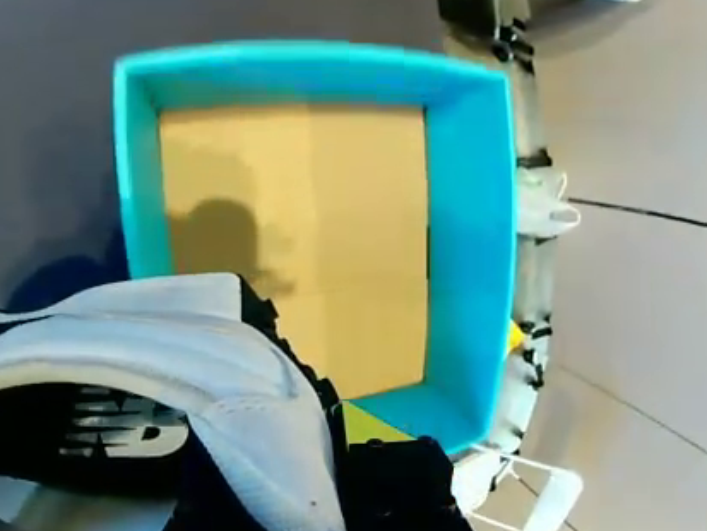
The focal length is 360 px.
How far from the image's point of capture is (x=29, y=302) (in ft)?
0.88

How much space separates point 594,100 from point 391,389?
1.32 meters

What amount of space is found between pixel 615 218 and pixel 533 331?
71.6 centimetres

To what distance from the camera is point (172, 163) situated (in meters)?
0.30

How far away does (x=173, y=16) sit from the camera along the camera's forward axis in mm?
269

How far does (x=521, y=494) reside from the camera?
1.76 metres

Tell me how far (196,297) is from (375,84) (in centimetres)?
25.1

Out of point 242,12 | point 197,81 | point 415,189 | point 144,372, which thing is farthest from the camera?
point 415,189

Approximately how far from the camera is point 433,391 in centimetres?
44.1

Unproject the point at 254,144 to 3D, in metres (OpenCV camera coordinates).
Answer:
(-0.095, -0.118, 0.327)

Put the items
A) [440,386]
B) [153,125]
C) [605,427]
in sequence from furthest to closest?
[605,427] → [440,386] → [153,125]

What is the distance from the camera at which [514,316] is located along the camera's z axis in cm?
165.6

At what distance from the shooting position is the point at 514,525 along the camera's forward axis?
5.387ft

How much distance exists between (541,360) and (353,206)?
5.718ft

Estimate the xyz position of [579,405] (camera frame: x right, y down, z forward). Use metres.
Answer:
(1.146, 0.678, 1.448)

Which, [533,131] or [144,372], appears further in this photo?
[533,131]

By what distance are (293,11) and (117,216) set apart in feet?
0.93

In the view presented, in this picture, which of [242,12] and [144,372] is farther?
[242,12]

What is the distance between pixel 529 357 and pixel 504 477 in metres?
0.91

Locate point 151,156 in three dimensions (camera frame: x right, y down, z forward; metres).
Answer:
(-0.162, -0.090, 0.251)

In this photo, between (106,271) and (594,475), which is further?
(594,475)

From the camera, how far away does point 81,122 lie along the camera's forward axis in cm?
25.9

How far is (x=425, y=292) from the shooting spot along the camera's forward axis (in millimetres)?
435
